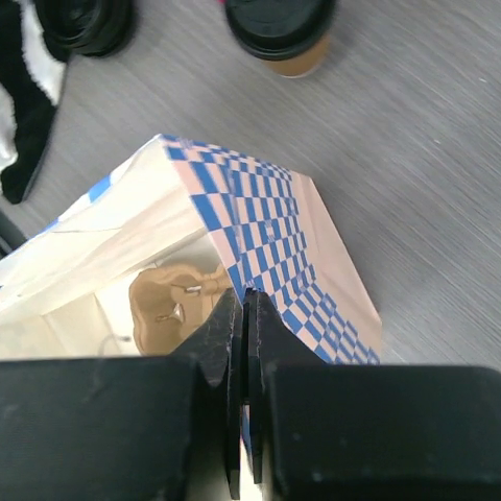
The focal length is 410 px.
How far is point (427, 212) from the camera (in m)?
0.380
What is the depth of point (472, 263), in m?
0.374
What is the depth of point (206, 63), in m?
0.418
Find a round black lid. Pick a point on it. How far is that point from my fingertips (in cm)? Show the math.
Where the fingertips would meet: at (248, 299), depth ≈ 14.9 cm
Round black lid: at (273, 30), depth ≈ 29.7 cm
Ahead = object depth - fingertip depth = 29.7 - 14.9 = 14.8 cm
Right of the fingertips ≈ 1.6 cm
Down from the fingertips ≈ -17.9 cm
Total distance = √(ahead² + right² + down²) = √(14.8² + 1.6² + (-17.9)²) = 23.3 cm
